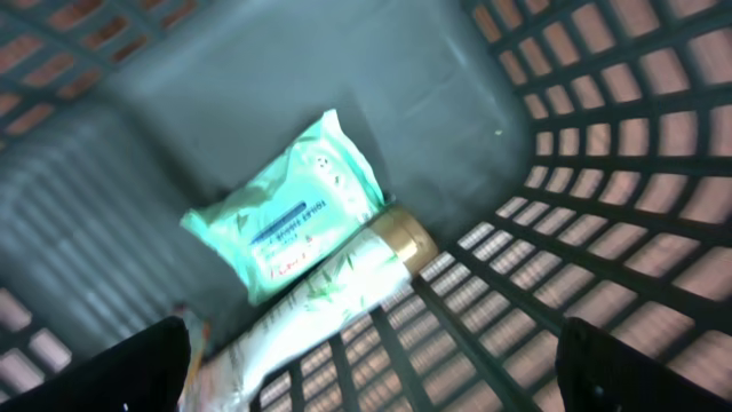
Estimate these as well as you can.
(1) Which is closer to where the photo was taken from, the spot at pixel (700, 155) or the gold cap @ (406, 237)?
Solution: The spot at pixel (700, 155)
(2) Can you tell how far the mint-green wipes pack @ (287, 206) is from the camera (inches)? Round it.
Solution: 10in
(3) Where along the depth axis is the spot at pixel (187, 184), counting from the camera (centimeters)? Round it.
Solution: 26cm
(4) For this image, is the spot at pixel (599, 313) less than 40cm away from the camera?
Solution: Yes
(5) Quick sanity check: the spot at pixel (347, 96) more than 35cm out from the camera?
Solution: No
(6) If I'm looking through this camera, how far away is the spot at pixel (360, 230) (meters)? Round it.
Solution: 0.25m
